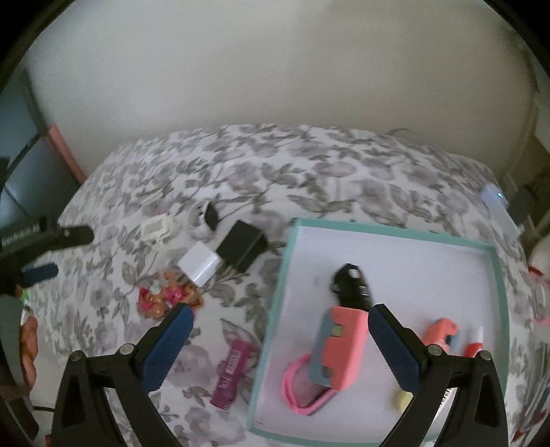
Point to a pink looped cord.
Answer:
(302, 388)

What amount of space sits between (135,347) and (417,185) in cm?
38.8

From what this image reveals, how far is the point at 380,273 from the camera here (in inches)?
8.59

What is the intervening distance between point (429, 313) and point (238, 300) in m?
0.219

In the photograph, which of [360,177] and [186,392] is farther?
[360,177]

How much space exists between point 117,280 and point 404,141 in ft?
1.982

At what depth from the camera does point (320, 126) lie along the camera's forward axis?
41.6cm

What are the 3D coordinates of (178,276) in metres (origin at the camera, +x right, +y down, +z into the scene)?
(-0.133, 0.046, 0.258)

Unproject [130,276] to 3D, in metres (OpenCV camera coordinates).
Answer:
(-0.230, 0.054, 0.268)

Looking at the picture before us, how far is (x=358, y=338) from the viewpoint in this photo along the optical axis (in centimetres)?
14.4

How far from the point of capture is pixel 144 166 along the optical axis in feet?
1.485

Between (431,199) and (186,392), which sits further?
(431,199)

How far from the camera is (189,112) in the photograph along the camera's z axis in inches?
19.49

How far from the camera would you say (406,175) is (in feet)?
0.987

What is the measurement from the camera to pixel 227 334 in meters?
0.210

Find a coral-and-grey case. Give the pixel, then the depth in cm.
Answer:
(338, 347), 14.9 cm

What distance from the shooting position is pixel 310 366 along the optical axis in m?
0.157

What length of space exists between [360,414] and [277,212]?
267mm

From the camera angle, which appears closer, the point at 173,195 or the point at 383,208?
the point at 383,208
